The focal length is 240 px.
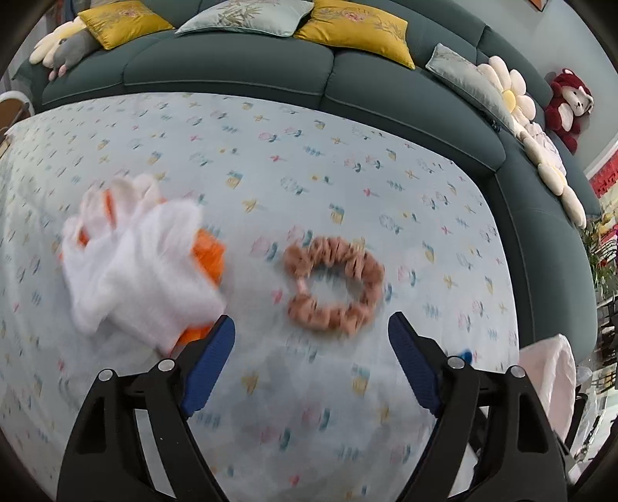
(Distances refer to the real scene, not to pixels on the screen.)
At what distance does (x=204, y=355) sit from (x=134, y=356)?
71 millimetres

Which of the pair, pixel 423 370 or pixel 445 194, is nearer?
pixel 423 370

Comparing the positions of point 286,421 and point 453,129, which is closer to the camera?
point 286,421

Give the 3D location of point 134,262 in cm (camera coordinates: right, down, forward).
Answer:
(-8.6, 0.6, 9.3)

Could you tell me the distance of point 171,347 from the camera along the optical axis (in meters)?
0.115

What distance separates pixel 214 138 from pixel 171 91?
569 millimetres

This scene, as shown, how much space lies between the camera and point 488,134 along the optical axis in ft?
1.950

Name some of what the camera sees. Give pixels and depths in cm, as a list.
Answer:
- pink scrunchie [334,285]: 17.5 cm

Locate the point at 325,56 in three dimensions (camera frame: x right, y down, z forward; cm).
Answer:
(4.9, -59.4, 54.5)

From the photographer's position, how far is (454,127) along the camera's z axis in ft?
1.902

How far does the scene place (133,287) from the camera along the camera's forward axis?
9.4 centimetres

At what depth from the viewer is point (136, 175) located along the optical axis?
0.179 m

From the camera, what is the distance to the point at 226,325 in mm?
101

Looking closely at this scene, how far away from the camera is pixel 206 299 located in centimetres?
11.5

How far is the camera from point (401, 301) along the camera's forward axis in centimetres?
18.1

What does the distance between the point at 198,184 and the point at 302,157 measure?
0.346 ft

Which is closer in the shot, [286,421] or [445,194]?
[286,421]

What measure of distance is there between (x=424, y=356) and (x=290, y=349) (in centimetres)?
9.5
